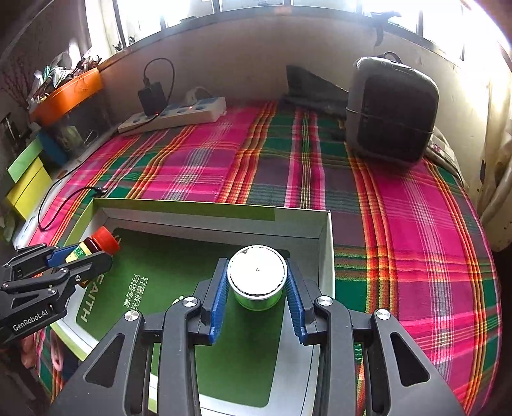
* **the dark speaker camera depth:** 16.1 cm
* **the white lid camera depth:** 10.7 cm
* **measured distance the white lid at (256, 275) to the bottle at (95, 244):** 13.9 cm
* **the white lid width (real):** 3.4 cm
